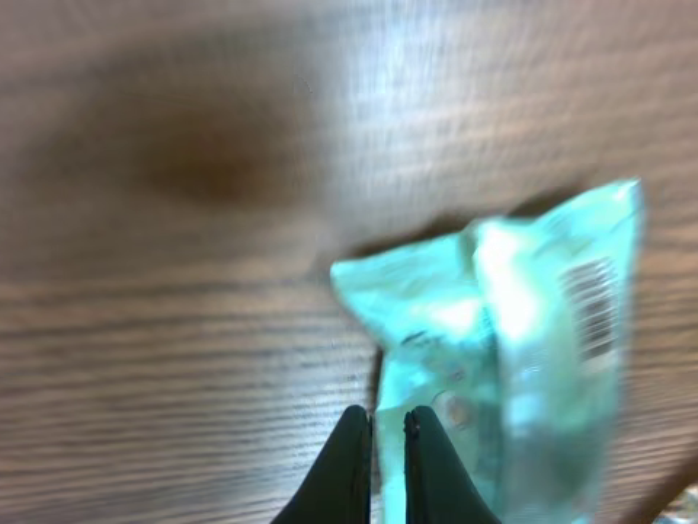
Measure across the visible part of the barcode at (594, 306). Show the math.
Actual size ≈ 2.4 cm
Edge pixels: (585, 263), (606, 354)
Apparent size = √((606 − 585)² + (354 − 263)²) = 93 px
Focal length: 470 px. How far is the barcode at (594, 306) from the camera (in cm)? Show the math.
Depth = focal length × actual size ÷ apparent size = 470 × 2.4 ÷ 93 = 12.1 cm
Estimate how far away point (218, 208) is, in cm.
13.0
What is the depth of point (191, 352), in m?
0.14
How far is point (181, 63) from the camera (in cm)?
11.8
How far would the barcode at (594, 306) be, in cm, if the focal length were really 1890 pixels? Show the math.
Depth = focal length × actual size ÷ apparent size = 1890 × 2.4 ÷ 93 = 48.8 cm
